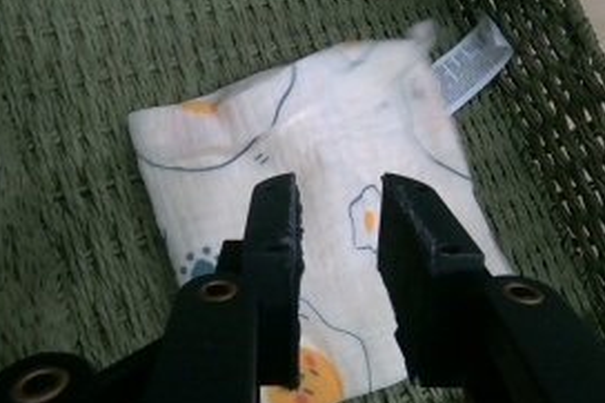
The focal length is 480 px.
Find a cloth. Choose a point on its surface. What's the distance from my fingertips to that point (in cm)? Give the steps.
Where the fingertips would meet: pixel (339, 217), depth ≈ 11.4 cm
Cloth: pixel (334, 119), depth ≈ 22.0 cm
Forward = object depth − fingertip depth = 22.0 − 11.4 = 10.6 cm
Right of the fingertips ≈ 0.7 cm
Down from the fingertips ≈ -3.8 cm
Straight-line distance = √(forward² + right² + down²) = √(10.6² + 0.7² + (-3.8)²) = 11.3 cm
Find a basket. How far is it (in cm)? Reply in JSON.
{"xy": [43, 25], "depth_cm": 21.4}
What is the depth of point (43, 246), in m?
0.19
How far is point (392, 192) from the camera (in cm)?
10.1
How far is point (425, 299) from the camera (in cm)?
7.7
